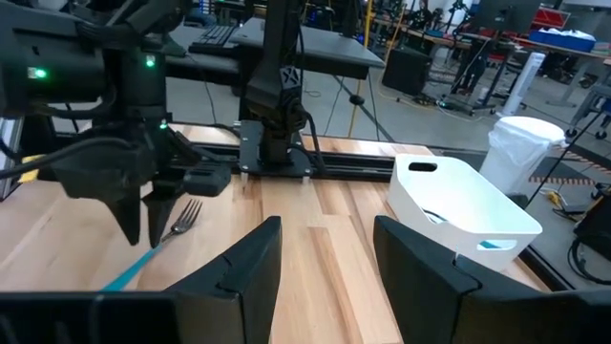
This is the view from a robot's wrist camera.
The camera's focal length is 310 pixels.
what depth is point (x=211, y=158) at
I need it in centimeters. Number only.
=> 51.1
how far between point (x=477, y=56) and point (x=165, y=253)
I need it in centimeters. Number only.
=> 461.1
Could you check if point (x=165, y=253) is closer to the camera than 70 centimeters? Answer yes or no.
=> yes
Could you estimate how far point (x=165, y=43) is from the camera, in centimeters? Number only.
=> 28.9
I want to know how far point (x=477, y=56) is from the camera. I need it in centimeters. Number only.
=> 395.3
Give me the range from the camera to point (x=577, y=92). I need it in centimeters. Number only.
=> 474.1
